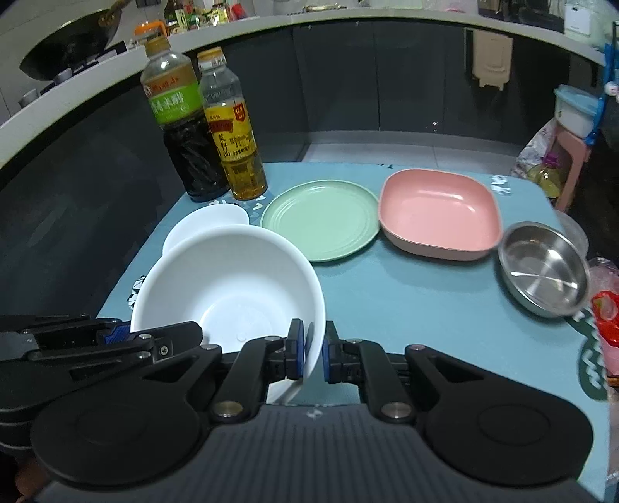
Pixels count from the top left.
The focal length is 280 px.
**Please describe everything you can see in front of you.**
A black gripper is at the rim of a tilted white bowl above a light blue tabletop. On the table are a green plate, a pink square dish, a shiny metal bowl, another white dish and two bottles, one with dark liquid and one with golden liquid. Behind them, a curved counter with dark panels runs around the space, with a wok at the upper left.

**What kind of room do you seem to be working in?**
A kitchen

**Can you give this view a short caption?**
A robotic gripper holds a white bowl over a table set with dishes and bottles.

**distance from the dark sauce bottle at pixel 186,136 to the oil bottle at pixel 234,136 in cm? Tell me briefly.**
Around 7.8 centimeters, point to point.

